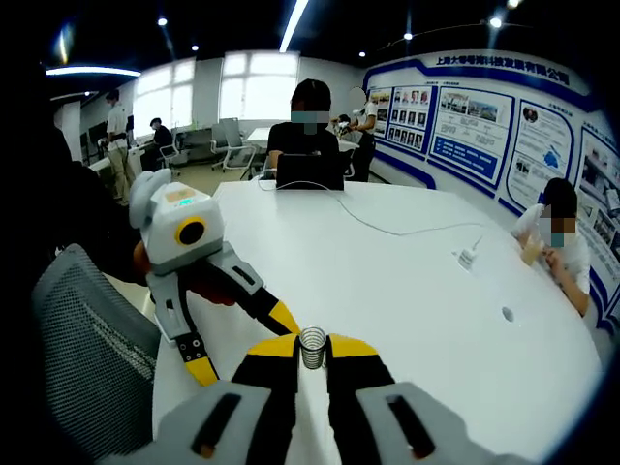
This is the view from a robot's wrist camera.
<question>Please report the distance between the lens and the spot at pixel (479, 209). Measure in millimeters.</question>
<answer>about 797 mm</answer>
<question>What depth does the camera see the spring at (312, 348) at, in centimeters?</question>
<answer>about 11.2 cm</answer>
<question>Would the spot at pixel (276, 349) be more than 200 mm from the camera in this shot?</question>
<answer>no</answer>
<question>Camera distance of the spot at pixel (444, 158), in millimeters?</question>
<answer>about 2119 mm</answer>
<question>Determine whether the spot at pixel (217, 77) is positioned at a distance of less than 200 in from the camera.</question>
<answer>yes</answer>
